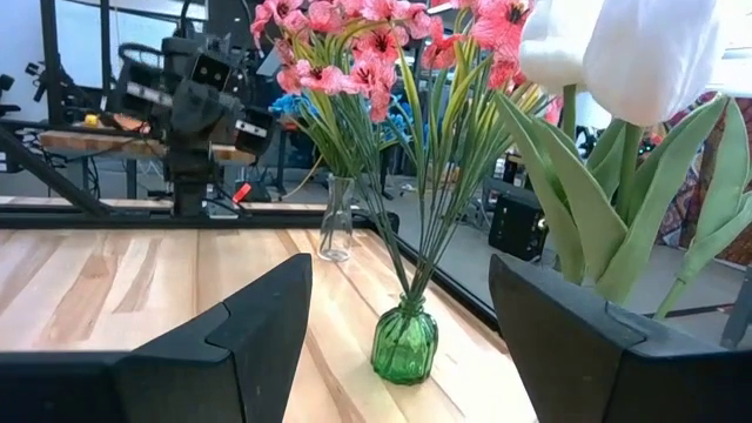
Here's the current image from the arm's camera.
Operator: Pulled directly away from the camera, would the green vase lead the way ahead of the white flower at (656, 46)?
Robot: yes
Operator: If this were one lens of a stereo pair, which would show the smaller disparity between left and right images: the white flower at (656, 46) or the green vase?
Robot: the green vase
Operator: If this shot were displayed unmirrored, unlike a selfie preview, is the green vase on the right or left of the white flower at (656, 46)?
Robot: left
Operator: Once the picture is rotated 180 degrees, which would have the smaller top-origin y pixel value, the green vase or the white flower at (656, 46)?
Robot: the green vase
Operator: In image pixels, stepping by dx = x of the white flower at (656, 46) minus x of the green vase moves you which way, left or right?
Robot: right
